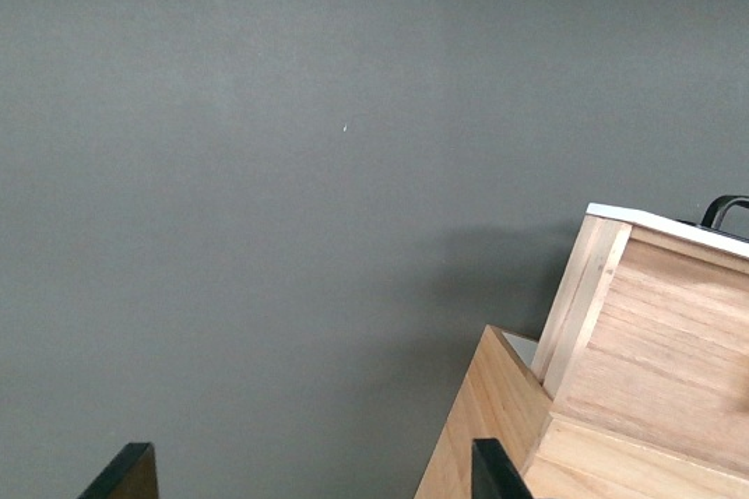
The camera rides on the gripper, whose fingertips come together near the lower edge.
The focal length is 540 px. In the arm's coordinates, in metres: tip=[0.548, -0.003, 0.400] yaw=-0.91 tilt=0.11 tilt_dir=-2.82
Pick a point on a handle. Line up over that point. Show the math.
Handle: at (724, 203)
Going straight down, the gripper lands at: (355, 254)
Gap right in the image ≈ 0.277 m
Gap up in the image ≈ 0.060 m
Image right, in the arm's axes = (cos(yaw), sin(yaw)) = (cos(-0.91), sin(-0.91)) = (0.614, -0.790)
Image up, in the arm's axes = (-sin(yaw), cos(yaw)) = (0.790, 0.614)
Move = gap right × image right + gap up × image up = 0.277 × (0.614, -0.790) + 0.060 × (0.790, 0.614) = (0.217, -0.182) m
Target = tip + move = (0.548, -0.003) + (0.217, -0.182) = (0.765, -0.185) m
Distance to move = √(0.217² + (-0.182)²) = 0.283 m
Lined up already (within 0.02 m)? 0.283 ≥ 0.02, so no
